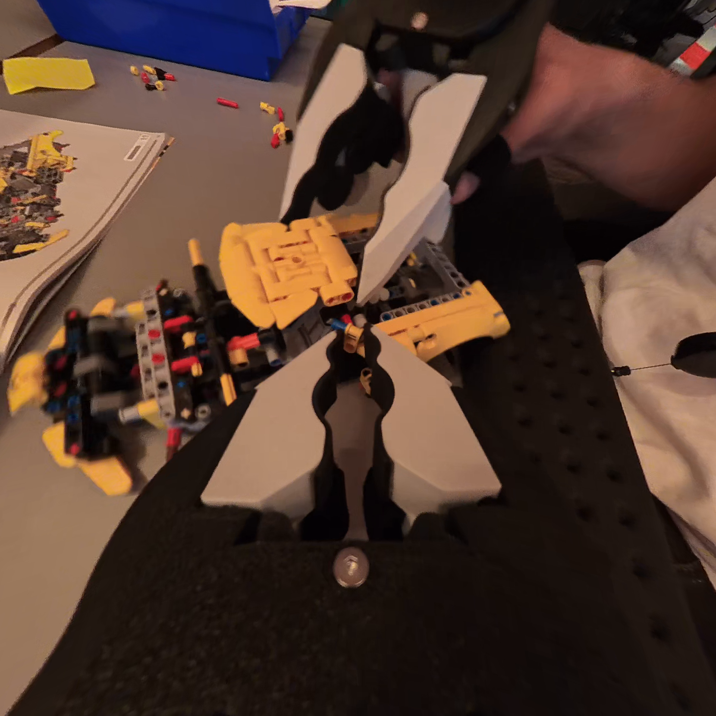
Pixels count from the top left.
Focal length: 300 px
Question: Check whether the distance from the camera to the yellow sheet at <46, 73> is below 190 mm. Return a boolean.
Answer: False

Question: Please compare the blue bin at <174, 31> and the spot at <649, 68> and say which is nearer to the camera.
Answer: The spot at <649, 68>

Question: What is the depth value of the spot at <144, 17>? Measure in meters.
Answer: Around 0.346 m

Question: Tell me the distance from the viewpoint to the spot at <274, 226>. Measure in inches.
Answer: Around 6.3 in

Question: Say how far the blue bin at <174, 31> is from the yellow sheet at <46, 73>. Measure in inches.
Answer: Around 5.8 in

